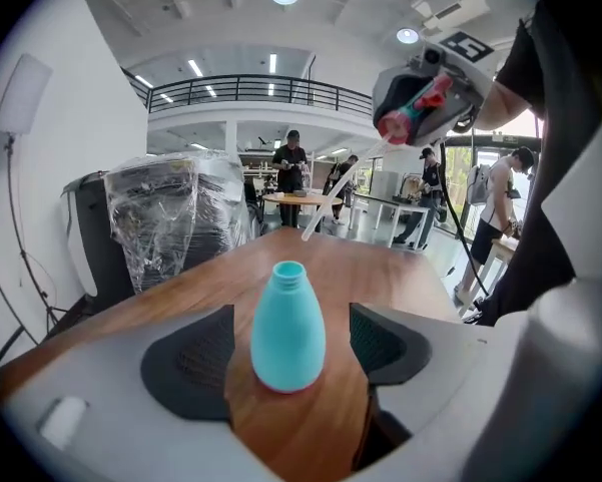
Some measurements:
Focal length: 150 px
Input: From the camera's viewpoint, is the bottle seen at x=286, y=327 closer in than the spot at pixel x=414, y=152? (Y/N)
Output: Y
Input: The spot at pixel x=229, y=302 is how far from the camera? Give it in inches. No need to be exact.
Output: Roughly 10 in
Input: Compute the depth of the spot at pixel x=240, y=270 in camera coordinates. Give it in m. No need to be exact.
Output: Roughly 0.34 m
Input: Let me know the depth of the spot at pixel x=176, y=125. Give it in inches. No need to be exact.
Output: Roughly 95 in
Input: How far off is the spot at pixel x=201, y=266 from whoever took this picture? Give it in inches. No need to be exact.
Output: Roughly 13 in
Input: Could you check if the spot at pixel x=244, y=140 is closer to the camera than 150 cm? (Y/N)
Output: N
